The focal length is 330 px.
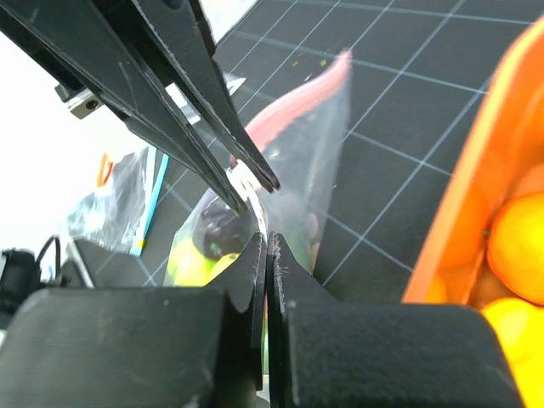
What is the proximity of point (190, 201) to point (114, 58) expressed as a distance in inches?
16.16

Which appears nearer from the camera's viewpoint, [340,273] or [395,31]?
[340,273]

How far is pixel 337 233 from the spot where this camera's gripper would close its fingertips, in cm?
23.5

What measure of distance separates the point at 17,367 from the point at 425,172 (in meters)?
0.380

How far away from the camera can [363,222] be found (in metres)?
0.364

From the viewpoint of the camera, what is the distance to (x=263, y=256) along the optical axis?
0.116 meters

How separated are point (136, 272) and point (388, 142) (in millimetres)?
392

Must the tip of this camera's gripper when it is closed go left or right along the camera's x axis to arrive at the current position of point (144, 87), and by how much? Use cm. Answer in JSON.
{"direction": "left", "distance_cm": 4.2}

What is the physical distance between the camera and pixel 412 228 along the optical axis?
1.101ft

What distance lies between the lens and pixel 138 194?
21.61 inches

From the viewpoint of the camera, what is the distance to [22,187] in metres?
0.656

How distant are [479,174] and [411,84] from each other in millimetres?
289

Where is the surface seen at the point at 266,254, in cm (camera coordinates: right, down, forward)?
(-0.2, 1.9, 12.2)

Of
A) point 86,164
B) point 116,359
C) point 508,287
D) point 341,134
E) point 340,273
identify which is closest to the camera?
point 116,359

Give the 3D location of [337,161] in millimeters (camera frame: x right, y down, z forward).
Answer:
(80, -52, 417)

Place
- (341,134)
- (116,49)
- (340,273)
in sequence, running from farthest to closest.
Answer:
1. (341,134)
2. (340,273)
3. (116,49)

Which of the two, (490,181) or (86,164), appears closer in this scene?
(490,181)

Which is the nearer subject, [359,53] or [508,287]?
[508,287]

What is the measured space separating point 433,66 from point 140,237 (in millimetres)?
474

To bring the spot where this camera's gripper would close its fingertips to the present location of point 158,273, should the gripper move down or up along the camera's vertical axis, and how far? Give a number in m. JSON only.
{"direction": "down", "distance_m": 0.080}

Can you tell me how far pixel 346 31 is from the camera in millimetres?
532

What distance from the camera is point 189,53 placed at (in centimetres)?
11.6

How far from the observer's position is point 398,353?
30 mm

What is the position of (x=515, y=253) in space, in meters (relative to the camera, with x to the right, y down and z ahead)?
(0.152, 0.031, 0.207)

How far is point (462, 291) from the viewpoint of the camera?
0.753 feet

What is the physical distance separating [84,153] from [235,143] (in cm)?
59.1

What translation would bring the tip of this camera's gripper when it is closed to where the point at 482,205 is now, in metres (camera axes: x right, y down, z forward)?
(0.131, -0.017, 0.053)
